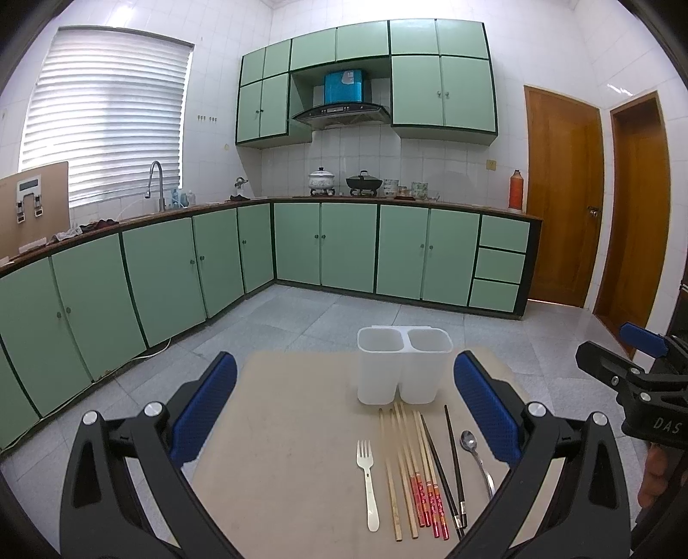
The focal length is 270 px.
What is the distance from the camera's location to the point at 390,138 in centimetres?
216.1

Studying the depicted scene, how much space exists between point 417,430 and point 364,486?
13.2 centimetres

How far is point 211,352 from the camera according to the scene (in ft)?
4.436

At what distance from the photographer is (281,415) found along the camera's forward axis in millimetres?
395

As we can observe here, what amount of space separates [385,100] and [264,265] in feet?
6.267

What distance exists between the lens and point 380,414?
0.401 metres

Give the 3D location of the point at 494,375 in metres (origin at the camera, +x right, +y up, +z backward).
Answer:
(0.316, -0.200, -0.475)

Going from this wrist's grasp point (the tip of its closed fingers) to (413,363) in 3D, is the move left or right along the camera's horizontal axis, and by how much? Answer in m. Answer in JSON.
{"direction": "right", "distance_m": 0.105}

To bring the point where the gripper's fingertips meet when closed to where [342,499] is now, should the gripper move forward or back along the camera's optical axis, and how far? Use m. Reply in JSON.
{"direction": "forward", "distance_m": 0.121}

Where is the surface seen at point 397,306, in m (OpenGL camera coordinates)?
(0.399, -0.190, -2.001)

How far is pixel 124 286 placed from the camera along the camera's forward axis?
1032 mm

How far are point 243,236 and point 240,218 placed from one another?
0.141 metres

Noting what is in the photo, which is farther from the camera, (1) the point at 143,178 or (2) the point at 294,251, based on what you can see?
(2) the point at 294,251

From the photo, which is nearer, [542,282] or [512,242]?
[512,242]

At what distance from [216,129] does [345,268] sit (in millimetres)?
1805

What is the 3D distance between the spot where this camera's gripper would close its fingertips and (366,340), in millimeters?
305

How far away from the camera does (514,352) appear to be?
1357 mm

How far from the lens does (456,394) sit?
0.437m

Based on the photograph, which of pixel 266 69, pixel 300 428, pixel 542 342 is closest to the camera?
pixel 300 428

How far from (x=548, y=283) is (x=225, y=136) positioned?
343.3 centimetres

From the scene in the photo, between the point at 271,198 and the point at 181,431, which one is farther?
the point at 271,198

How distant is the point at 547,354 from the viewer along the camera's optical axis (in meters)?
1.286

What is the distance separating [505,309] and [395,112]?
1.695m

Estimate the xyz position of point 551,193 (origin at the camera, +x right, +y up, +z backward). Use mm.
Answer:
(1846, 793, -1741)

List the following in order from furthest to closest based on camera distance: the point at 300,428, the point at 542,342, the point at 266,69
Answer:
the point at 266,69
the point at 542,342
the point at 300,428

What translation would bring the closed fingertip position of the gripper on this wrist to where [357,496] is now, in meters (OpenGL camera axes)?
(0.015, -0.241, -0.126)

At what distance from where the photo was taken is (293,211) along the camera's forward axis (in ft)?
7.026
